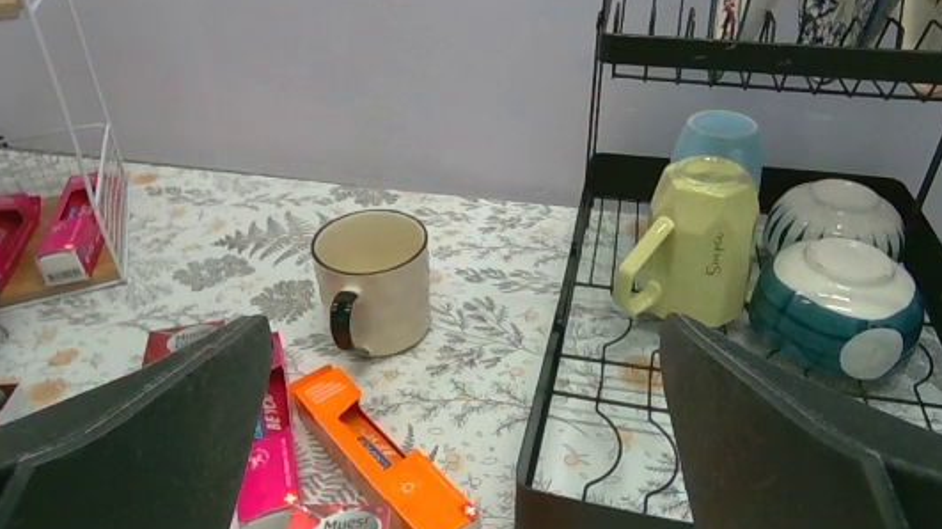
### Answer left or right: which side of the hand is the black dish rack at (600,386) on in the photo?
Right

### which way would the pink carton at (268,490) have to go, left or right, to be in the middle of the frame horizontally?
Right

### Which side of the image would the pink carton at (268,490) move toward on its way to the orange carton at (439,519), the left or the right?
Right

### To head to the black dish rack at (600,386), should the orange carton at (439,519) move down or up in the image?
Up

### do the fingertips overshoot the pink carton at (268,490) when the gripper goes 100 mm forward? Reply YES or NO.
YES

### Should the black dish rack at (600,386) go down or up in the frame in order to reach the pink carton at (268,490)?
Down

